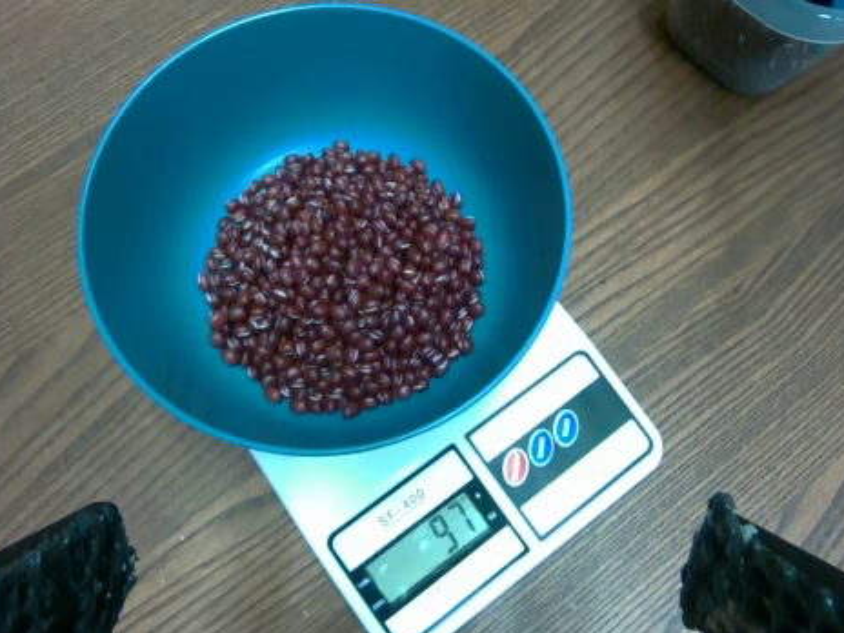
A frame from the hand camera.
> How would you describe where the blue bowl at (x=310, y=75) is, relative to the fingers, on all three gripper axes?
Left by 45 mm, up by 59 mm and forward by 198 mm
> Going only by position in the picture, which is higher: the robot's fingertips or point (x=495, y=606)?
The robot's fingertips
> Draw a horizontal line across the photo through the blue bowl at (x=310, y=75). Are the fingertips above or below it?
Below
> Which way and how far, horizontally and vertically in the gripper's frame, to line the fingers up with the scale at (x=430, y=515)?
Right by 6 mm and down by 111 mm
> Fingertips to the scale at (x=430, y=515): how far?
165 mm
